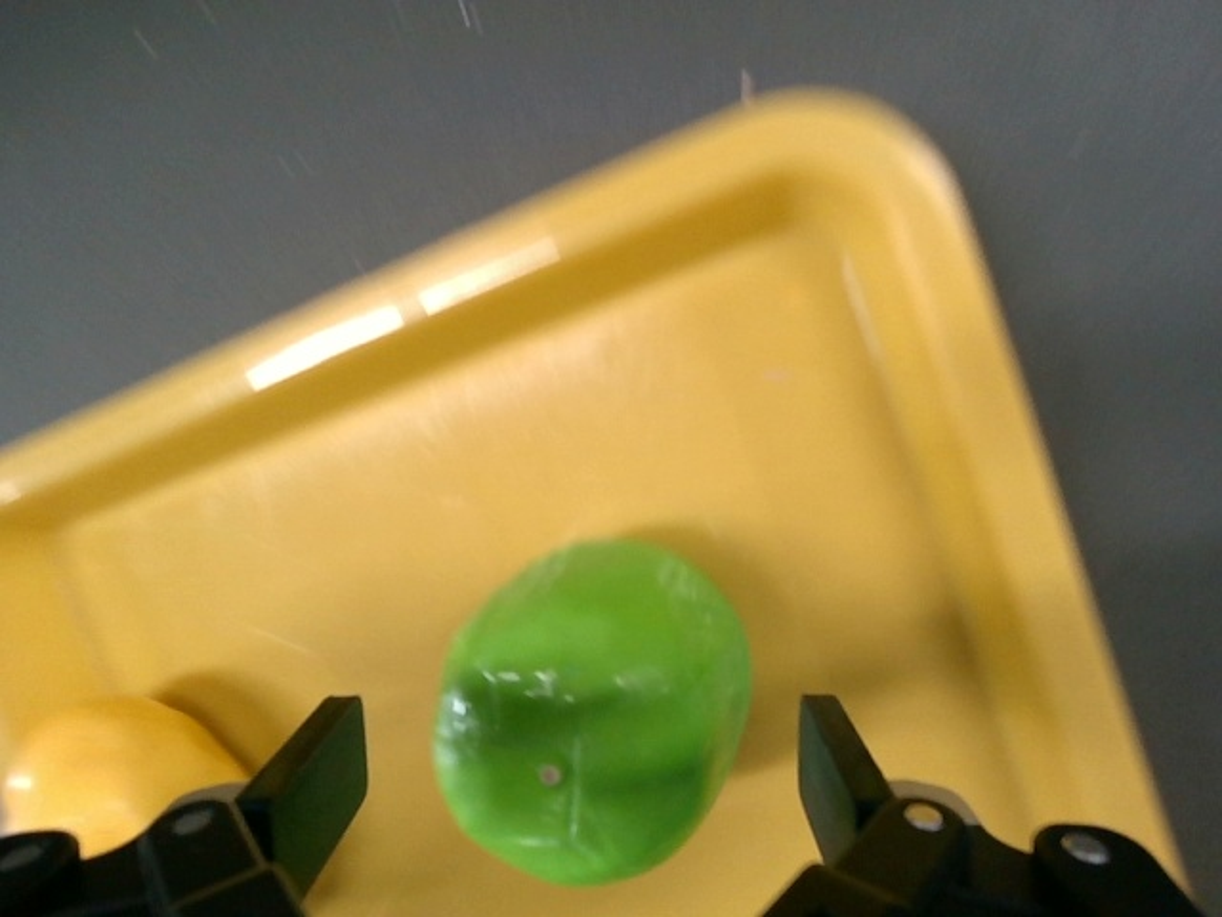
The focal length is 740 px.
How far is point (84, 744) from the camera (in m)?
0.218
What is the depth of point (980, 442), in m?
0.163
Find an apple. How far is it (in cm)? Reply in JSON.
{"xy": [590, 711], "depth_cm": 14.5}
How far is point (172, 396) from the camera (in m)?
0.208
